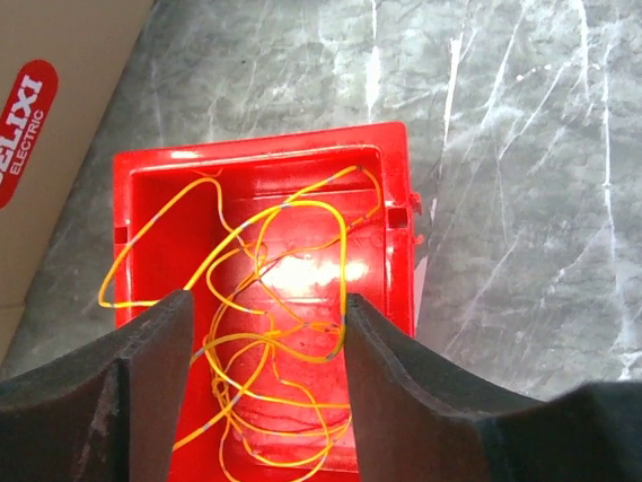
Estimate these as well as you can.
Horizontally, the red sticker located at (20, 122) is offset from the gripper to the left.
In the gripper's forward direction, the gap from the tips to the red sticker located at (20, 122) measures 0.111 m.
